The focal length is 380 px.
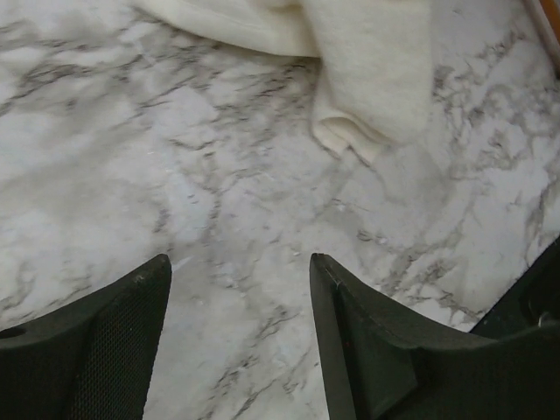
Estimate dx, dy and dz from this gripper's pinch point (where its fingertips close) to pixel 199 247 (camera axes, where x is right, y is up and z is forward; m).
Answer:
(-0.034, -0.003, 0.085)

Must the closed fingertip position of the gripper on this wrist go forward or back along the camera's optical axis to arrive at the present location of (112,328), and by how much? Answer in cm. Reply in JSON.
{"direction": "back", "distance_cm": 6.2}

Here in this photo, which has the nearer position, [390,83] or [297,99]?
[390,83]

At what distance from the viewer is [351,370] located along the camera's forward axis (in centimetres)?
9.1

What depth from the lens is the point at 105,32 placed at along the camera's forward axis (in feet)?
0.738

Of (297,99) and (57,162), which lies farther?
(297,99)

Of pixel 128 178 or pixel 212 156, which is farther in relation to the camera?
pixel 212 156

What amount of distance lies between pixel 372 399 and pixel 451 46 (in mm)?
391

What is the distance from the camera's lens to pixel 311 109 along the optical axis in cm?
28.9

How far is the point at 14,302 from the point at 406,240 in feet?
0.893

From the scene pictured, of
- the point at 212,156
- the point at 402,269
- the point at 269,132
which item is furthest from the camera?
the point at 402,269

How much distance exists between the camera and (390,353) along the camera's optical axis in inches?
2.58

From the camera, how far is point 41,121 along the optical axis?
0.201 meters

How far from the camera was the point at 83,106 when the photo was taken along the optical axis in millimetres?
213

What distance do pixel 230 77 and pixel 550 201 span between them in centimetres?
36.8

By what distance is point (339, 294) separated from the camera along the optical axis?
104 mm

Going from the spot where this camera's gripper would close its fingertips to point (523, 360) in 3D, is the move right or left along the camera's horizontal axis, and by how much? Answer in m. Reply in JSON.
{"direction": "right", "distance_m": 0.041}

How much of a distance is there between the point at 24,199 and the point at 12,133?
0.036 metres

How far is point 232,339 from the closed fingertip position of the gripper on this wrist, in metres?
0.106

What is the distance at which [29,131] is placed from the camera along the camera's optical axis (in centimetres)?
19.8

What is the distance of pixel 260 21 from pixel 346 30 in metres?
0.056

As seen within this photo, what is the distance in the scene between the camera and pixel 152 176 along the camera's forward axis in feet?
0.741

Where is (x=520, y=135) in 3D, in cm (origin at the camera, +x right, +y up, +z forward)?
(25.1, 7.8, 41.0)

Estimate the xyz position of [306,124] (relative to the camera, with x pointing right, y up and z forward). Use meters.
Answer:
(0.019, 0.063, 0.284)

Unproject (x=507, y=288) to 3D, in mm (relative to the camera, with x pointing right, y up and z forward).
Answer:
(212, -73, 364)

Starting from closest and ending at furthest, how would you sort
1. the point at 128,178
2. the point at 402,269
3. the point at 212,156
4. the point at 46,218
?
the point at 46,218 < the point at 128,178 < the point at 212,156 < the point at 402,269
